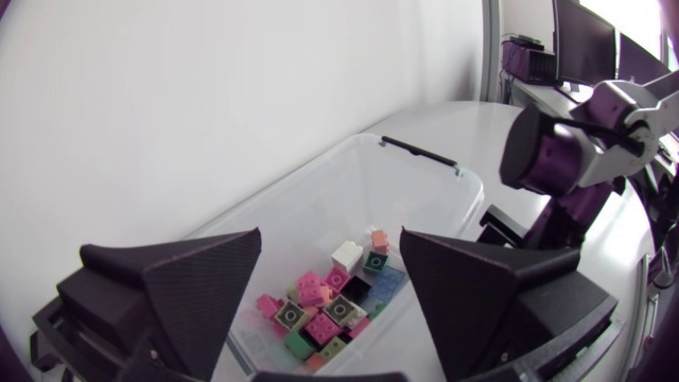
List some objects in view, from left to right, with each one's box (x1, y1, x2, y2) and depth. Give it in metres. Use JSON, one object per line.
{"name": "clear plastic bin", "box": [191, 134, 483, 377], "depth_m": 0.362}
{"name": "pink toy brick", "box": [256, 294, 282, 319], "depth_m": 0.268}
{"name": "dark green toy brick", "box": [283, 331, 315, 360], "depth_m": 0.230}
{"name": "pink toy brick", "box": [295, 271, 320, 290], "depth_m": 0.324}
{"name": "pink toy brick", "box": [297, 284, 324, 307], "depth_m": 0.289}
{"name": "pink toy brick", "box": [306, 313, 342, 345], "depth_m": 0.248}
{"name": "light green toy brick", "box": [319, 336, 347, 361], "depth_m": 0.226}
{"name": "pink toy brick", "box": [323, 267, 350, 293], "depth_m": 0.326}
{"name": "white toy brick", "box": [331, 241, 363, 274], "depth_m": 0.345}
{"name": "dark green toy brick", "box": [363, 251, 388, 274], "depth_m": 0.342}
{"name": "blue toy brick", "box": [369, 266, 405, 302], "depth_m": 0.298}
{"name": "pink toy brick", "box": [371, 230, 388, 254], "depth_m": 0.355}

